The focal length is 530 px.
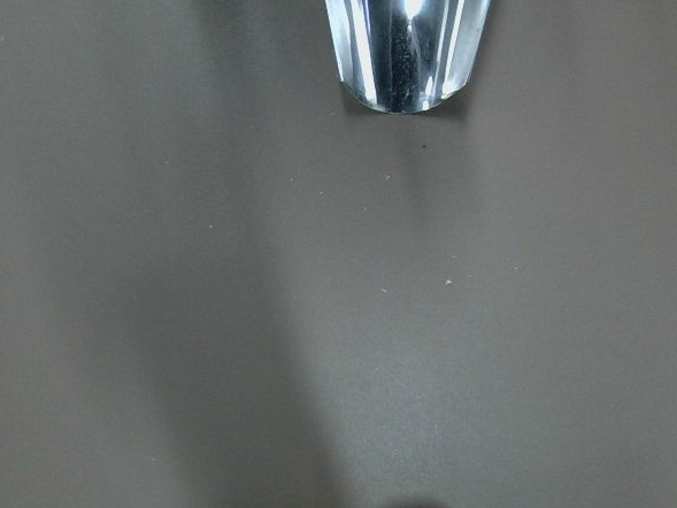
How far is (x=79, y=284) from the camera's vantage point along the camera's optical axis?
32.0 cm

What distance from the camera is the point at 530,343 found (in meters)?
0.32

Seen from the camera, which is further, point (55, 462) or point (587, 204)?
point (55, 462)

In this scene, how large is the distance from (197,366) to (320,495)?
110 millimetres

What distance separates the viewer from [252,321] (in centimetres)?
31.9

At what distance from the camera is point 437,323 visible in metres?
0.32

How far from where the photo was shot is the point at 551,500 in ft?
1.06

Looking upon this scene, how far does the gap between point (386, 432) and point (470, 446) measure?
0.05 meters

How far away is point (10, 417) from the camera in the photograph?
328mm

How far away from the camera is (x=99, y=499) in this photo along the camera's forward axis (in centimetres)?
33.1

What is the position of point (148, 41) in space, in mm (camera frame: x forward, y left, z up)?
(305, 108, 121)

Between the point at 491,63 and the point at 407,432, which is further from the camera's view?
the point at 407,432

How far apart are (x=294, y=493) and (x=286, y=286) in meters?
0.13

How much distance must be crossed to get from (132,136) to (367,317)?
173mm

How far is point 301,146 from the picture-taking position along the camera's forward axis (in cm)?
30.9

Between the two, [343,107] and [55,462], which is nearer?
[343,107]

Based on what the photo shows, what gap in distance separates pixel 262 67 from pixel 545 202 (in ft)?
0.59

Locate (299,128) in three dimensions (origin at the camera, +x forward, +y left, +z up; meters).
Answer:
(0.308, 0.023, 0.073)

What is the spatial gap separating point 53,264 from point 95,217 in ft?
0.13

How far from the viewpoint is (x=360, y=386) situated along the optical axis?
320 mm

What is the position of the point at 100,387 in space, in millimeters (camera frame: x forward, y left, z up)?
(325, 144, -81)
